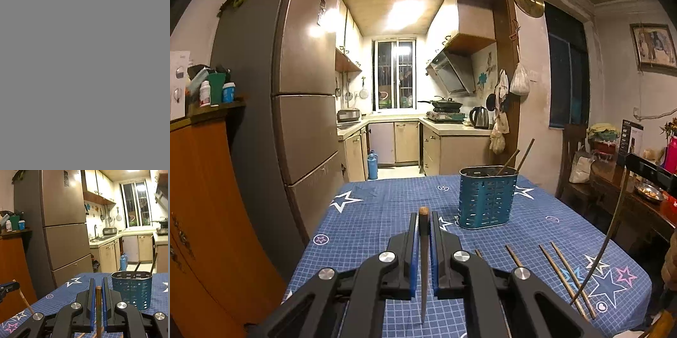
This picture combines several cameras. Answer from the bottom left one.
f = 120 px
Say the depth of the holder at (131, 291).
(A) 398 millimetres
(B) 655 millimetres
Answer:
(A)
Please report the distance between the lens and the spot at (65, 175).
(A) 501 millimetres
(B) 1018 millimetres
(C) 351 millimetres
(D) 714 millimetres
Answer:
(B)
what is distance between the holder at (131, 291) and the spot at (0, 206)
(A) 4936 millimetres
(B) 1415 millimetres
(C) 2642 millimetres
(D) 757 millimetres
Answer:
(B)
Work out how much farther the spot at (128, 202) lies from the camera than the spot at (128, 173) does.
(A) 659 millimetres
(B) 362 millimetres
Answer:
(A)
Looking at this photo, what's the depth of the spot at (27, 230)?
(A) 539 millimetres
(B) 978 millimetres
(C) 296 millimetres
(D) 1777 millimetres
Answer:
(B)
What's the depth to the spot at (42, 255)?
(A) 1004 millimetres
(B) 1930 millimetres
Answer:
(A)
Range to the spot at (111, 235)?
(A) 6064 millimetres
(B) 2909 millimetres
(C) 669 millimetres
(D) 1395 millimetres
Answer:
(B)
